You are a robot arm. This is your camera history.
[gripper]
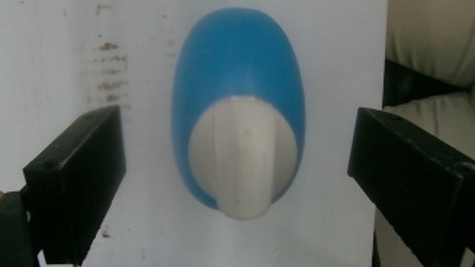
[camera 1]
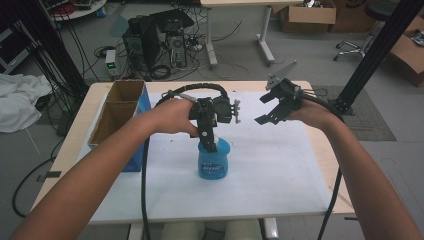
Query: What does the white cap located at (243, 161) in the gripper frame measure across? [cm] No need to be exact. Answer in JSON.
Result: {"result_cm": 3}
